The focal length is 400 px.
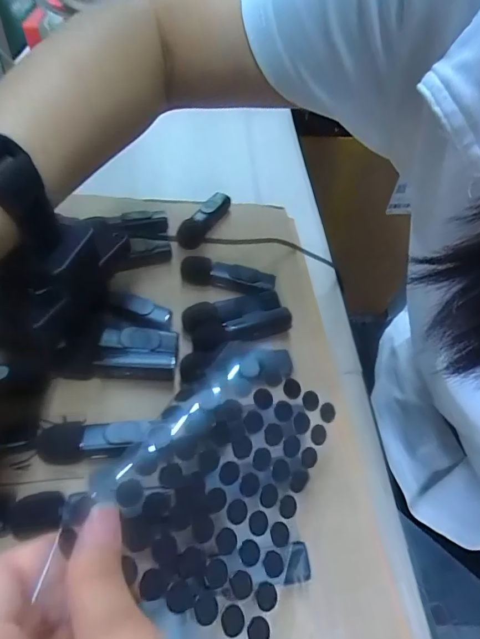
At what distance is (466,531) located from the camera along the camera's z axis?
1.090ft

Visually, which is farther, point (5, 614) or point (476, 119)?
point (476, 119)

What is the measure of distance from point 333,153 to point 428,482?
0.597 meters

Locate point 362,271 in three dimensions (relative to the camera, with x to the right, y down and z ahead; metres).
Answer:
(0.332, -0.130, 1.097)

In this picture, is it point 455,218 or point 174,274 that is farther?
point 174,274

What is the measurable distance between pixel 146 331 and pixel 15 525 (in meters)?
0.110

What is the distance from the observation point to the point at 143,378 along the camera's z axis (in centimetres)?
23.0

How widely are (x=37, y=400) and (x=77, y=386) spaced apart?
0.020m

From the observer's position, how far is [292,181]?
434 millimetres

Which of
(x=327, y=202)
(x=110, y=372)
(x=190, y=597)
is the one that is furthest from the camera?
(x=327, y=202)

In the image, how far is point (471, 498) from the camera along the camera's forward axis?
328 millimetres

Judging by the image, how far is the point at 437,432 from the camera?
1.107ft

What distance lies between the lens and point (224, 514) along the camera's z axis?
0.545 feet

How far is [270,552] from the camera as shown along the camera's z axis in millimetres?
170

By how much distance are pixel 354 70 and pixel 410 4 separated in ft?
0.120

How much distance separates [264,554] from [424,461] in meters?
0.239

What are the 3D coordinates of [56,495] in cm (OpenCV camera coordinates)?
(-8.3, 8.0, 18.3)

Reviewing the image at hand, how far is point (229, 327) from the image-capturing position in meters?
0.247

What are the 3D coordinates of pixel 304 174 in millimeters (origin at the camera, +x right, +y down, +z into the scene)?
(69, -155, 432)

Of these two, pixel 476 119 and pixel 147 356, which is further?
pixel 147 356

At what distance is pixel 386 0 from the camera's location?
0.173 metres

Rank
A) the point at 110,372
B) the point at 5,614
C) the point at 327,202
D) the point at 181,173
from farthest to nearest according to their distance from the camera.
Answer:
1. the point at 327,202
2. the point at 181,173
3. the point at 110,372
4. the point at 5,614

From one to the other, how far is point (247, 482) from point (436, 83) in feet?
0.586
